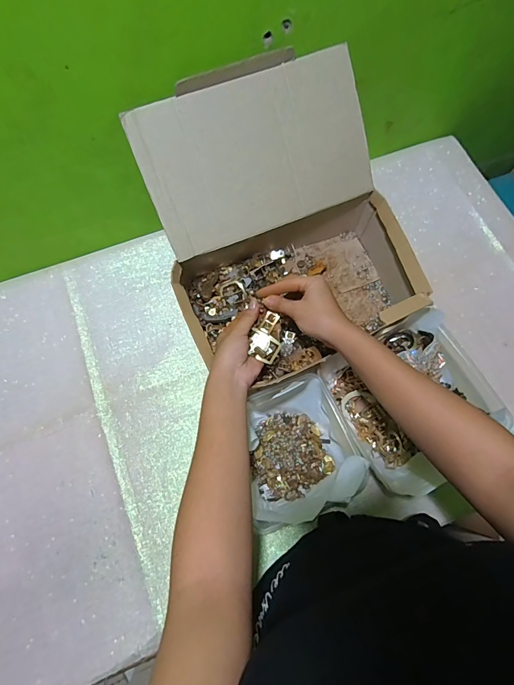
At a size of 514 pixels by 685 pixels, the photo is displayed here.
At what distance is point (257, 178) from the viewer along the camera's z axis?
1.705 feet

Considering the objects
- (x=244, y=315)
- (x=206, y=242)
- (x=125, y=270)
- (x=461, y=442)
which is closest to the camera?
(x=461, y=442)

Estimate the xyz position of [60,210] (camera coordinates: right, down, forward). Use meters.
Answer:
(-0.305, -0.205, 0.576)

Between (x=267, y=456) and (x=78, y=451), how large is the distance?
28.0 centimetres

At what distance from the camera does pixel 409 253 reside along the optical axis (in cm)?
52.3

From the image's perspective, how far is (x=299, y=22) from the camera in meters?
0.466

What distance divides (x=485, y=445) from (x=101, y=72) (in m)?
0.560

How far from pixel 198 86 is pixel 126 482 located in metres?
0.534

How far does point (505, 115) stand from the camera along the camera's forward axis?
742mm

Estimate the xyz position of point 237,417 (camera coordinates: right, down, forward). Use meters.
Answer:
(-0.021, 0.083, 0.410)

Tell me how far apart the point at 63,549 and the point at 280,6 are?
0.737 m

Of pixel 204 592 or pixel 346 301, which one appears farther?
pixel 346 301

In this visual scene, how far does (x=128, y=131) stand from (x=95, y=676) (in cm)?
67.3

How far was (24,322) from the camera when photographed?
623mm

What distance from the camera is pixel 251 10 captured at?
0.431 metres

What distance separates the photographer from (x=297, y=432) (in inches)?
20.64

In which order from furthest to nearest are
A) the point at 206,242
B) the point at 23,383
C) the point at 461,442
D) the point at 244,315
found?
1. the point at 23,383
2. the point at 206,242
3. the point at 244,315
4. the point at 461,442

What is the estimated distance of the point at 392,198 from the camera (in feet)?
2.232

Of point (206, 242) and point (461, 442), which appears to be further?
point (206, 242)

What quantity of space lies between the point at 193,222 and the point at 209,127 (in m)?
0.122

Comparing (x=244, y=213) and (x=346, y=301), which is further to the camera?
(x=346, y=301)

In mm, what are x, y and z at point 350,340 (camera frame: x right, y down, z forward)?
(104, -3, 415)

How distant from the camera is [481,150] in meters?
0.799
